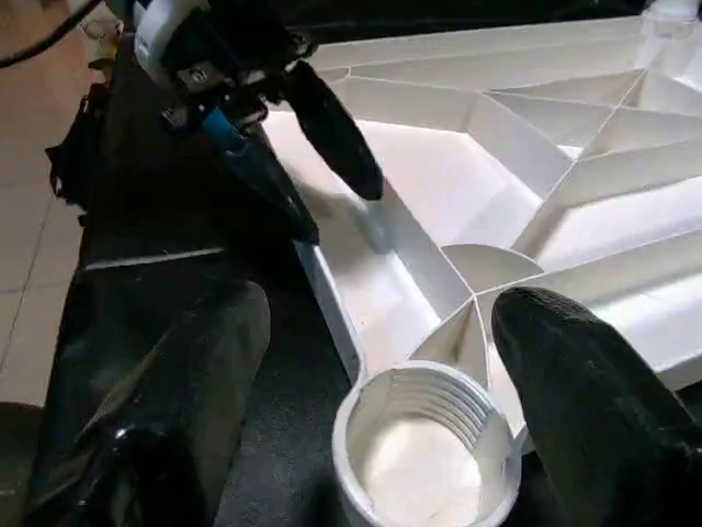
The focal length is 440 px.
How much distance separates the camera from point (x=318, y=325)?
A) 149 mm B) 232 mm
B
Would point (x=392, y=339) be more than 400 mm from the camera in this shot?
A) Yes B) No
B
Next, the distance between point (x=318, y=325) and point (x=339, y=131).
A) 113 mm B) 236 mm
A
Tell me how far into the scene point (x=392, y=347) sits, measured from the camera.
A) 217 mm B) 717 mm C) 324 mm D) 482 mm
A
